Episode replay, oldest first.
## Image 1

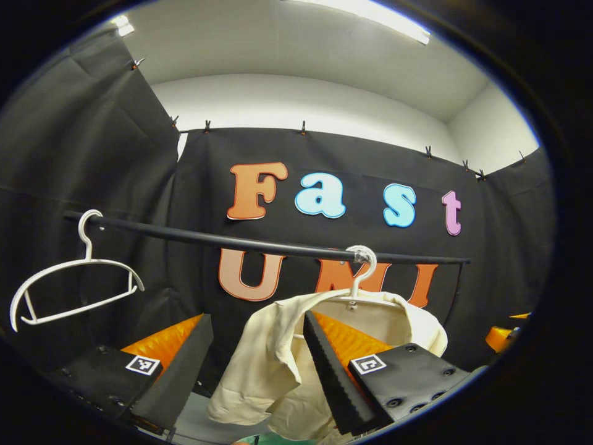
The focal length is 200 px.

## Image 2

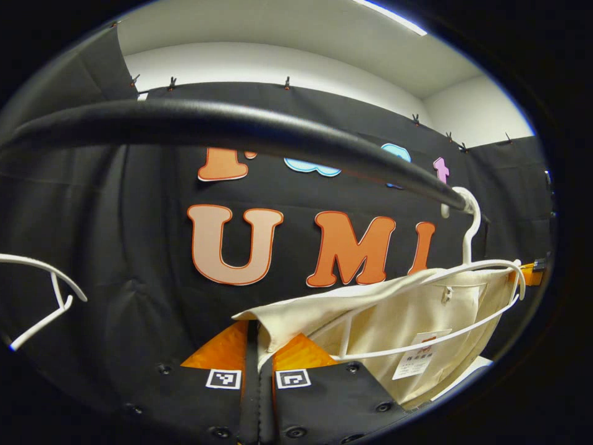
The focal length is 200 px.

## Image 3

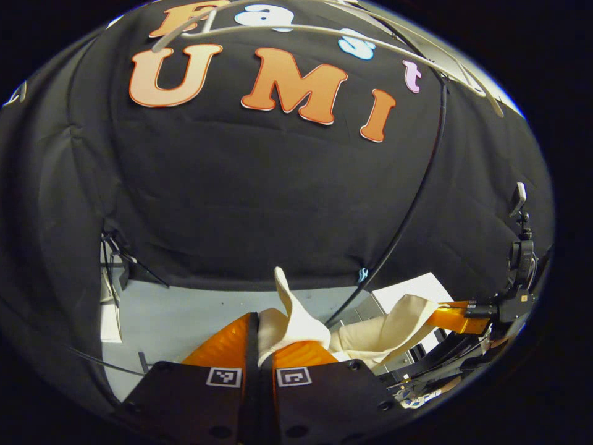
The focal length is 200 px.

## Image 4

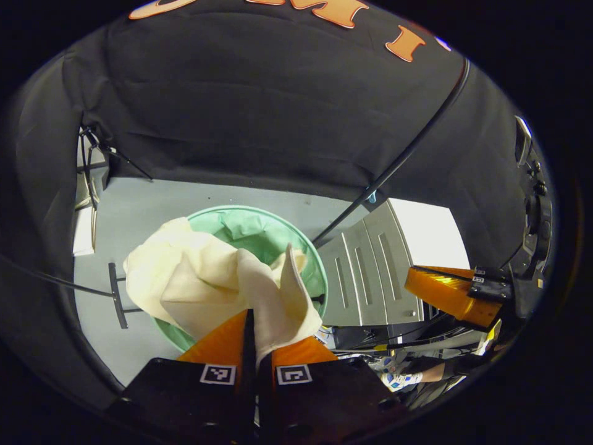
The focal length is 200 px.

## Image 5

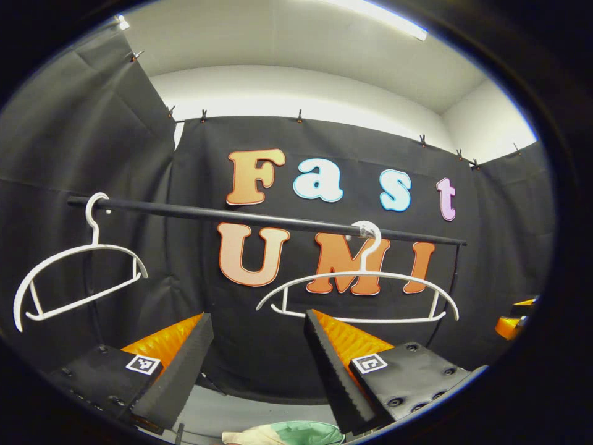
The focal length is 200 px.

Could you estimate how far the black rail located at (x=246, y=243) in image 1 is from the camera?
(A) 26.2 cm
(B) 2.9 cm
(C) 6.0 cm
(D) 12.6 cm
A
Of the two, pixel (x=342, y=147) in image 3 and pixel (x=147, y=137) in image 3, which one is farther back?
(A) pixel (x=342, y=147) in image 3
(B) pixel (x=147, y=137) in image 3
A
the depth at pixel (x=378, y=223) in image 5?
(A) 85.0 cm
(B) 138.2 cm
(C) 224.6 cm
A
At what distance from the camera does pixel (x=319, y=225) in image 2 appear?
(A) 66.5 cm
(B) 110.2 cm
A
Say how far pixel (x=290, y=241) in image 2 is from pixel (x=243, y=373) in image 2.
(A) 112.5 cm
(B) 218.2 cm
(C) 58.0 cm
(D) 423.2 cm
C
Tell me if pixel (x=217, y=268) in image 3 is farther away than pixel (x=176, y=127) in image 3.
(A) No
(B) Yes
B
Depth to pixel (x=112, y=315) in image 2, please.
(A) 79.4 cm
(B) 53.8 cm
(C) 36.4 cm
C
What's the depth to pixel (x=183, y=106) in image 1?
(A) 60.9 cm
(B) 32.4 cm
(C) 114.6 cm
C
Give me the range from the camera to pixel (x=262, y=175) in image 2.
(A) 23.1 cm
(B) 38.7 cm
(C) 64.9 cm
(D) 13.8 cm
C
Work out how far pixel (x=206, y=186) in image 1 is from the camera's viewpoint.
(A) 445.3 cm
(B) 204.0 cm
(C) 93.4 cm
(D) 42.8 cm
C
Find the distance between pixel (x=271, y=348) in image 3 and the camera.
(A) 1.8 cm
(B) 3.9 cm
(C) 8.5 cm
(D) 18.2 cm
C
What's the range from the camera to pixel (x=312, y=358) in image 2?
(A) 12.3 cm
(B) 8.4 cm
B
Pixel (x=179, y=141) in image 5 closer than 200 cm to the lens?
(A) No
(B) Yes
B
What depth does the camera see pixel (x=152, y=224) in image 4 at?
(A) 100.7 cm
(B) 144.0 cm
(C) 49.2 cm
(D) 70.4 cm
D
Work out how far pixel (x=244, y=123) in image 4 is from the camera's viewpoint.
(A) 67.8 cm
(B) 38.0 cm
A
